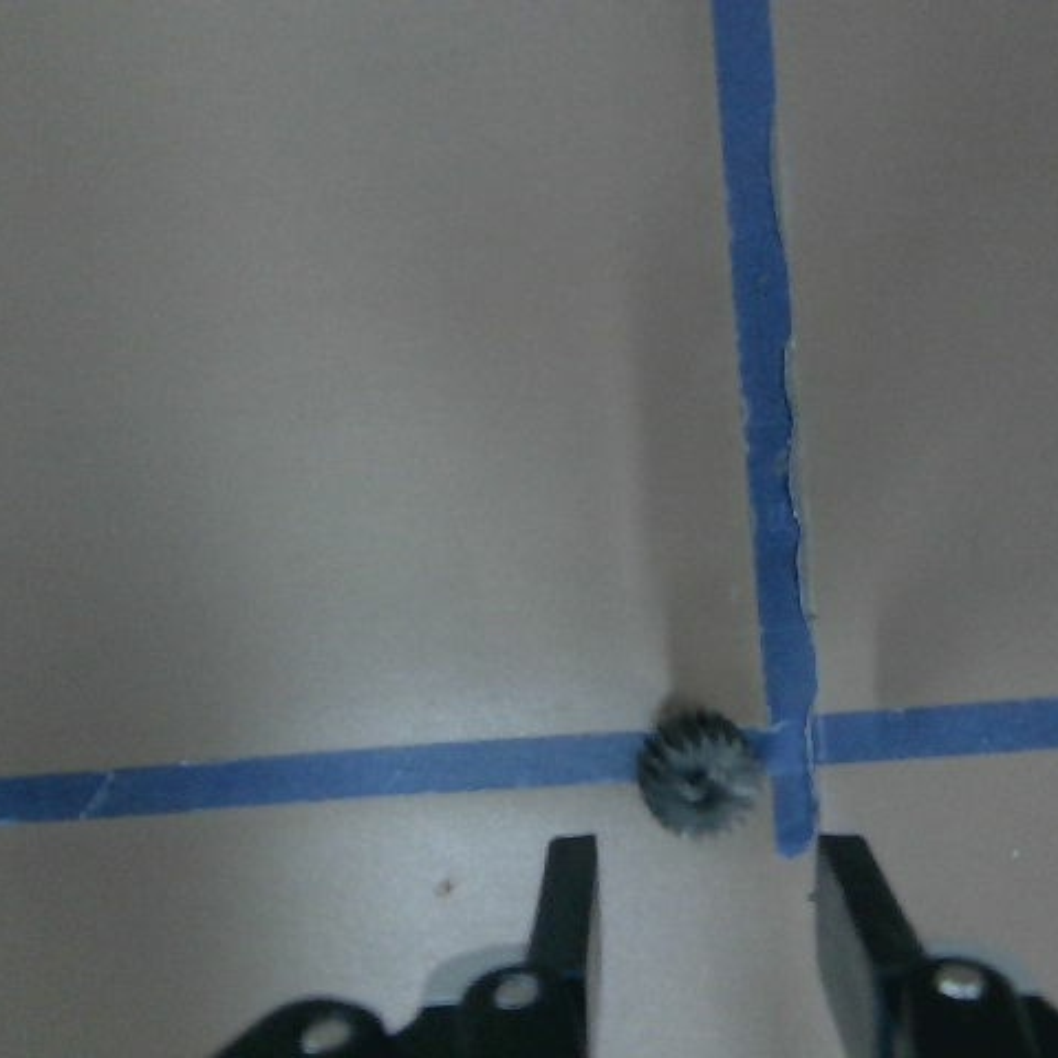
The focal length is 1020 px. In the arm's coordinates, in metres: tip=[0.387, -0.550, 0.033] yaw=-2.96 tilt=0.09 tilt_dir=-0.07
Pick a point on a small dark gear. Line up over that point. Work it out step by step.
Small dark gear: pixel (697, 765)
Going straight down, the gripper lands at: (711, 826)
Error right in the picture ≈ -0.003 m
Error up in the picture ≈ 0.012 m
Picture right, in the arm's axes = (cos(yaw), sin(yaw)) = (cos(-2.96), sin(-2.96)) = (-0.984, -0.181)
Picture up, in the arm's axes = (-sin(yaw), cos(yaw)) = (0.181, -0.984)
Move = error right × picture right + error up × picture up = -0.003 × (-0.984, -0.181) + 0.012 × (0.181, -0.984) = (0.005, -0.011) m
New position = tip + move = (0.387, -0.550) + (0.005, -0.011) = (0.392, -0.561) m
Distance to move = √(0.005² + (-0.011)²) = 0.012 m
Lined up to begin with (within 0.02 m)? 0.012 < 0.02, so yes
